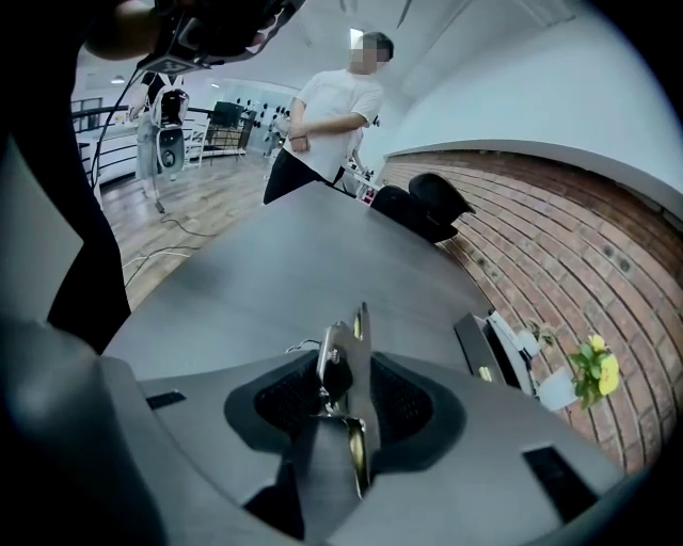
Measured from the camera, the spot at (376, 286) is 24 cm away.
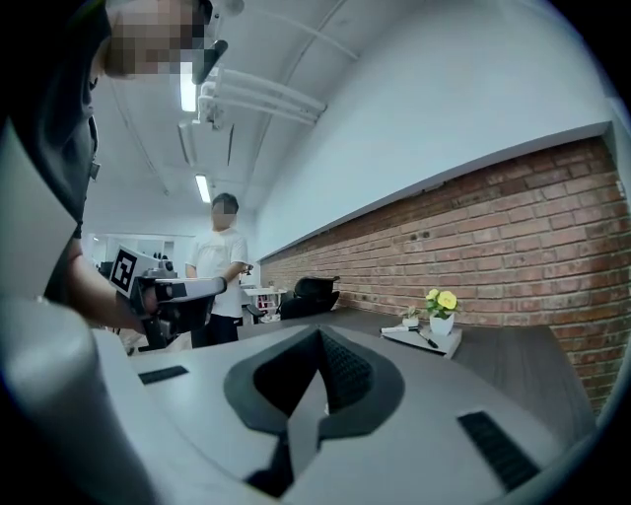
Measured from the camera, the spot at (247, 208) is 436 cm away.
